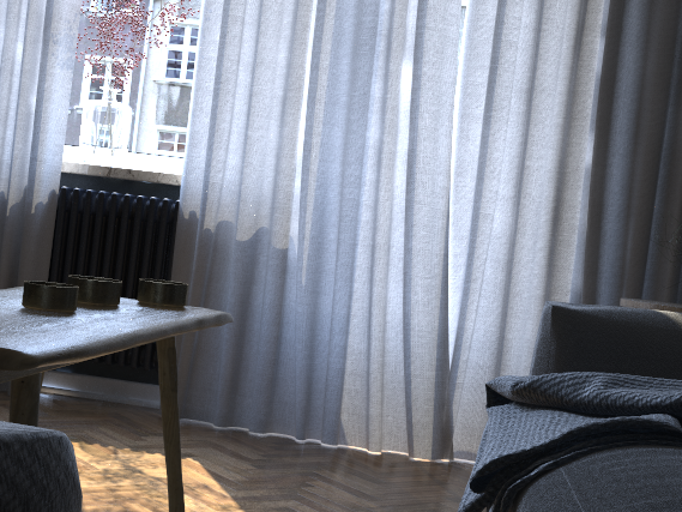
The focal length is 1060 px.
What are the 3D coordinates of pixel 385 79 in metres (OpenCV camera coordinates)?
(0.14, -0.57, 3.48)

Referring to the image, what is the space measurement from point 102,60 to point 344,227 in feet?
4.14

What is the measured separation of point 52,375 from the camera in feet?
12.5

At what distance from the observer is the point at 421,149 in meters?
3.45

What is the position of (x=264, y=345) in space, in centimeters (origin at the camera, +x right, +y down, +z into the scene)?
(-25, 30, 352)

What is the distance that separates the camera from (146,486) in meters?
2.65

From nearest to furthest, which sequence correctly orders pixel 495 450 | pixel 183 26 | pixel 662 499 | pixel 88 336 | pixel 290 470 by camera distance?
pixel 88 336 < pixel 662 499 < pixel 495 450 < pixel 290 470 < pixel 183 26

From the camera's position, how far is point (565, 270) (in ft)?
11.2

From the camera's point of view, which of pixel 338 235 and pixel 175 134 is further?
pixel 175 134

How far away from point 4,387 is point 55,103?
3.32 feet

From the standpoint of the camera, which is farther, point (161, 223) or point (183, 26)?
point (183, 26)

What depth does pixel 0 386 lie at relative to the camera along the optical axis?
3.69m

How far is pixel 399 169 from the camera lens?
3512 millimetres

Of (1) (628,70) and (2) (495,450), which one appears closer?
(2) (495,450)

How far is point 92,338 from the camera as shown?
1.02m

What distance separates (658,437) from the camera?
1647mm

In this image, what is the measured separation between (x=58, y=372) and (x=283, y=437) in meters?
0.90

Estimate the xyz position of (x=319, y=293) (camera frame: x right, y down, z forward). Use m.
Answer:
(-0.07, 0.12, 3.53)

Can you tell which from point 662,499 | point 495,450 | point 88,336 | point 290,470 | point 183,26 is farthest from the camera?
point 183,26

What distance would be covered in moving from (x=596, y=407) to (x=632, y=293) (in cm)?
160

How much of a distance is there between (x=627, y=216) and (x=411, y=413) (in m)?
0.94

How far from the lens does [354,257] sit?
3492 millimetres

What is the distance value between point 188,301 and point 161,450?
63cm
